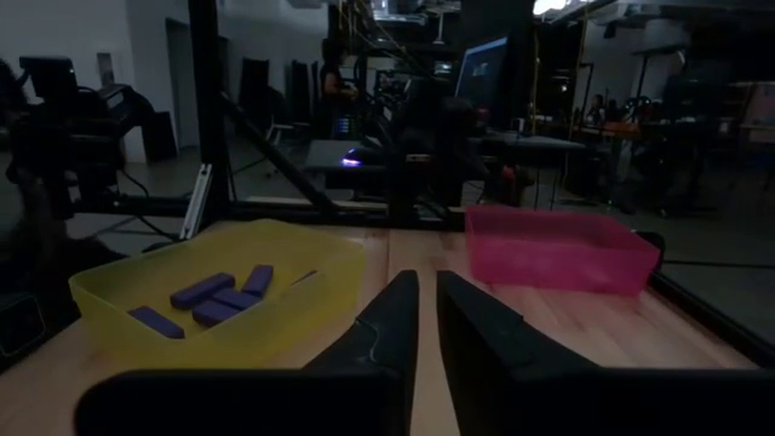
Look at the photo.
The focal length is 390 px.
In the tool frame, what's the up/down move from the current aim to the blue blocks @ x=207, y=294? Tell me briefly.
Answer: 19.1 cm down in the wrist view.
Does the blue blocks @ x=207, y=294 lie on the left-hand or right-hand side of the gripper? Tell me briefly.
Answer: Hmm, left.
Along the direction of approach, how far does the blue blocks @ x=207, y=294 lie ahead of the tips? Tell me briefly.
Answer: 30.5 cm more.
